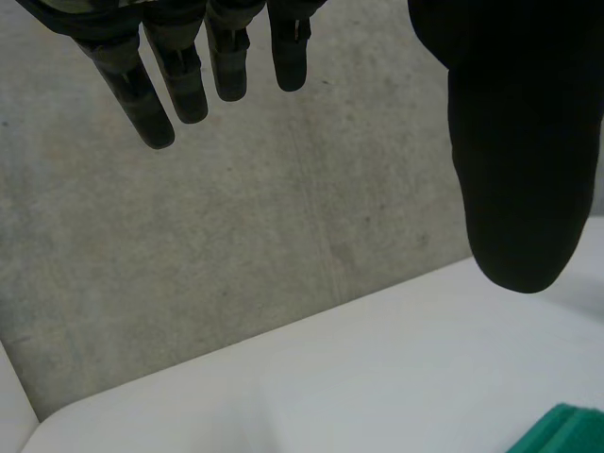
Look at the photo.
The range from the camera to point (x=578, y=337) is 19 inches.
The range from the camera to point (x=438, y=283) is 29 inches.
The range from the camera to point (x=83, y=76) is 23 inches.
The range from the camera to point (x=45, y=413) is 25 inches.
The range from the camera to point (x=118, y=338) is 26 inches.
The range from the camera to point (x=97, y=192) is 24 inches.
